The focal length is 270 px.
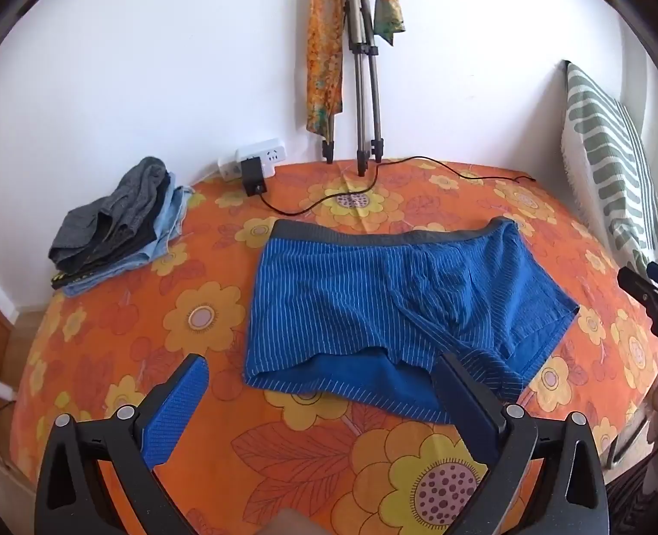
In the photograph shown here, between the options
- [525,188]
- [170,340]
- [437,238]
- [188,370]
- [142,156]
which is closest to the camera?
[188,370]

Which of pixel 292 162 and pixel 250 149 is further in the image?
pixel 292 162

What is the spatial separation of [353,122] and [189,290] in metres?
0.443

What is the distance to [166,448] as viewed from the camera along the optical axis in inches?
2.37

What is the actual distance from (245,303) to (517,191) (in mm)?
609

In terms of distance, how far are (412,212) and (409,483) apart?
0.356 metres

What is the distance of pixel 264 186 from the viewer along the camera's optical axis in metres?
0.430

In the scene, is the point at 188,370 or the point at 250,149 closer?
the point at 188,370

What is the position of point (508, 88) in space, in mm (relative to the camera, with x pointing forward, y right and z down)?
(425, 441, -443)

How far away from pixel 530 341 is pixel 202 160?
2.075 ft

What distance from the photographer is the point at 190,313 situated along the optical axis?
0.266 meters

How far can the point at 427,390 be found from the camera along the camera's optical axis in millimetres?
193

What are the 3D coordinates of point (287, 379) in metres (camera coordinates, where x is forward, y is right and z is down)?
(0.208, -0.035, 0.094)

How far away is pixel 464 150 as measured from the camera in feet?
1.803

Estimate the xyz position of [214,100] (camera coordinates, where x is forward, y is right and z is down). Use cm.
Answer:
(40.6, -21.8, -32.7)

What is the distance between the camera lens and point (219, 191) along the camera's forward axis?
1.558 feet

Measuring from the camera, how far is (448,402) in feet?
0.282

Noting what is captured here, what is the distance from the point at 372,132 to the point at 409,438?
0.532 meters

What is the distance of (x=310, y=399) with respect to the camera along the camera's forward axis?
7.83 inches

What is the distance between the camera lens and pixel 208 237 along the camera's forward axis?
14.34 inches

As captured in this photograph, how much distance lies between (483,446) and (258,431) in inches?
6.99

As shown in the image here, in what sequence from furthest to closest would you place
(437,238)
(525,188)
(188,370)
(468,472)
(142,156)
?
(525,188) → (142,156) → (437,238) → (468,472) → (188,370)

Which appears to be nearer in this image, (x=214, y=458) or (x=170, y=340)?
(x=214, y=458)
